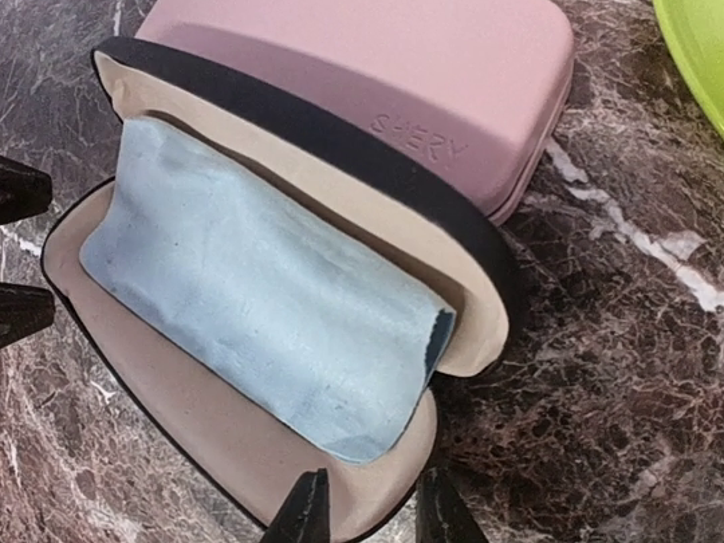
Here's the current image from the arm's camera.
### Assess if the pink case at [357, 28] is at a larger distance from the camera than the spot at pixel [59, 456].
no

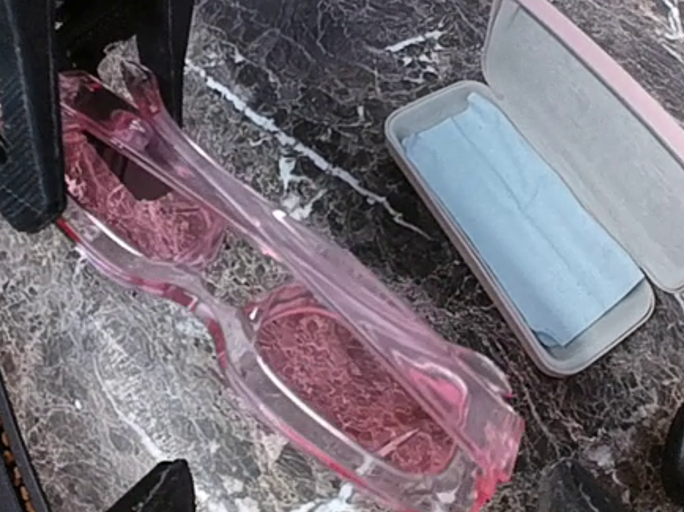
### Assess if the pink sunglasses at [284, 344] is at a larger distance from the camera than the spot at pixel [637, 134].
no

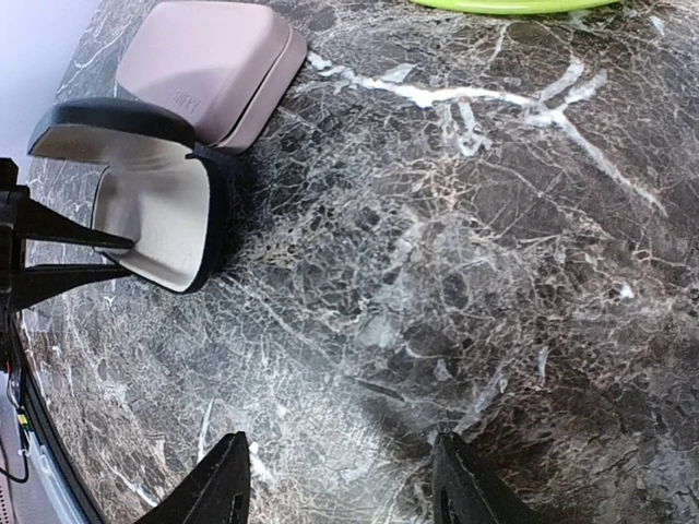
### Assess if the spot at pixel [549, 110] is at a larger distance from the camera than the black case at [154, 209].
no

